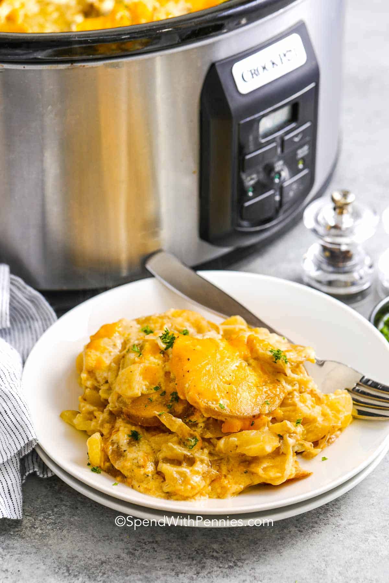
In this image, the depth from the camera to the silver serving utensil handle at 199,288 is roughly 73.8 centimetres.
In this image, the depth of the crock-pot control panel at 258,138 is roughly 73.4 centimetres.
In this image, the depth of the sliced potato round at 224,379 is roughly 62.3 centimetres.
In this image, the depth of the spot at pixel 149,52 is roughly 67.1 centimetres.
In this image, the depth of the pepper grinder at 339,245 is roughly 78.7 centimetres.
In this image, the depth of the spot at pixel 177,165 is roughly 72.7 centimetres.
